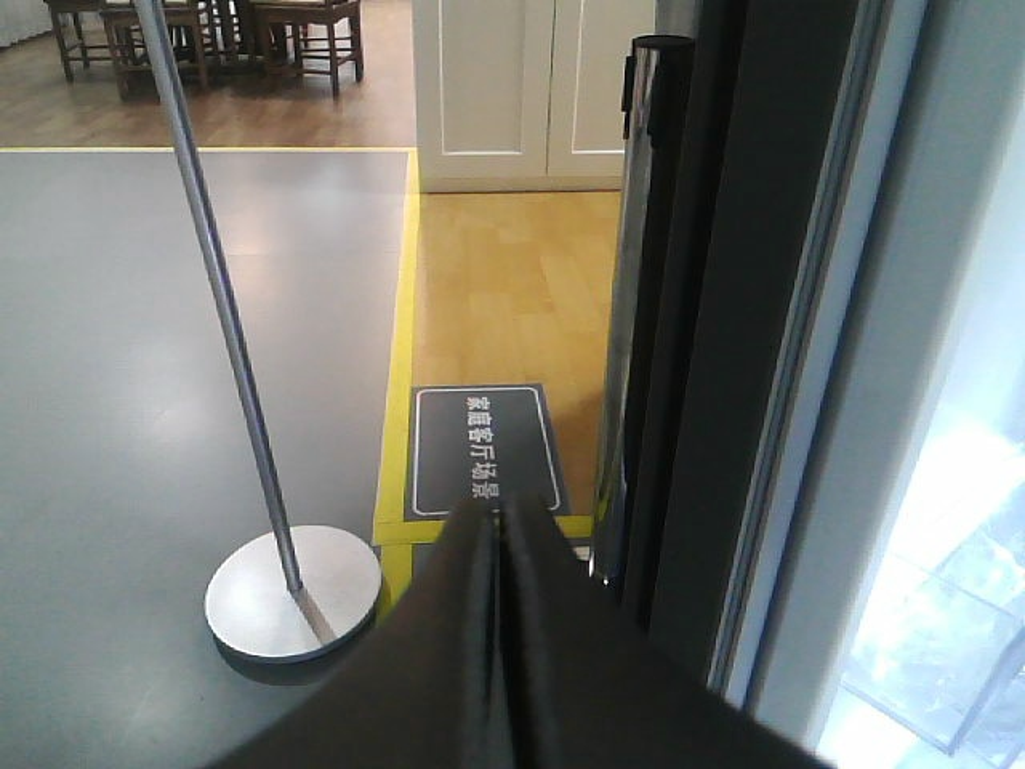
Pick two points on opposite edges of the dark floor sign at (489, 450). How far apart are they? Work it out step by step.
True span: about 30.4 cm
Opposite edges: (410, 453), (554, 449)
Span in pixels = sqrt((554 - 410)^2 + (453 - 449)^2) = 144 px
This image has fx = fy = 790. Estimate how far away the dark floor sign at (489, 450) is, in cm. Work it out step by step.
Distance from the camera = focal length * true span / span in pixels = 790 * 30.4 / 144 = 166.8 cm
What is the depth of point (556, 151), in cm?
307.6
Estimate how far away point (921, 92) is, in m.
0.248
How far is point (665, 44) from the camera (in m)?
0.778
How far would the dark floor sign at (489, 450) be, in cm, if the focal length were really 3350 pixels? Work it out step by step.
Distance from the camera = focal length * true span / span in pixels = 3350 * 30.4 / 144 = 707.2 cm
